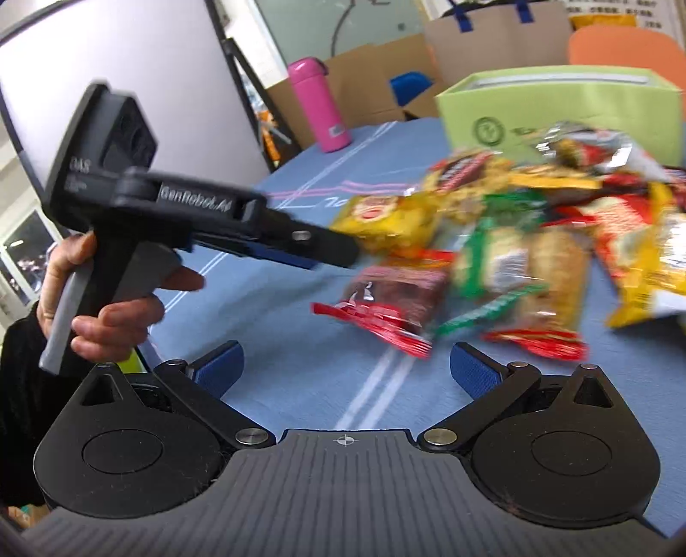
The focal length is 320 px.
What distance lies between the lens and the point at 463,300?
7.25 inches

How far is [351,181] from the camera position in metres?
0.429

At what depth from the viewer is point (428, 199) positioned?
0.812ft

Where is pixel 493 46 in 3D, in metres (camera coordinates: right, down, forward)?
(0.382, -0.607, 0.635)

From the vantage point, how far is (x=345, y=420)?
0.534ft

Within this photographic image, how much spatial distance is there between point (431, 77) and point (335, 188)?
0.633 m

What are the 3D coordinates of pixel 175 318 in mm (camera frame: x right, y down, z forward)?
(-205, 54, 331)

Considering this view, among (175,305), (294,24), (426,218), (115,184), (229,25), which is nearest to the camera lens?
(115,184)

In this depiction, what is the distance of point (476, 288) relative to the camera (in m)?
0.161

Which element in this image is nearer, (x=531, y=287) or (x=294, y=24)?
(x=531, y=287)

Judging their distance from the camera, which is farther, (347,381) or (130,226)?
(347,381)

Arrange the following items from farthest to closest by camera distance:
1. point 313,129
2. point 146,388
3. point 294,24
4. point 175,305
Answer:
1. point 294,24
2. point 313,129
3. point 175,305
4. point 146,388

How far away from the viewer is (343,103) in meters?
0.663

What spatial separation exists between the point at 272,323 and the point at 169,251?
0.125 metres

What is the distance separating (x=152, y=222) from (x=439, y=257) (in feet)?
0.597

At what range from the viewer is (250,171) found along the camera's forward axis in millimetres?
846

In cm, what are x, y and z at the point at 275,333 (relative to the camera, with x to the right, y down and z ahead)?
(-5.9, 4.8, 24.5)

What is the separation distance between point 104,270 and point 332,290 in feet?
0.568

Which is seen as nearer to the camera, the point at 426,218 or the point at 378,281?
the point at 378,281

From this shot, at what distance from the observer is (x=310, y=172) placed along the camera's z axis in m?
0.549

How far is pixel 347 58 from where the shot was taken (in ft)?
1.886

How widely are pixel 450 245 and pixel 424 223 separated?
30 mm

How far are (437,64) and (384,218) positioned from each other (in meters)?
0.796
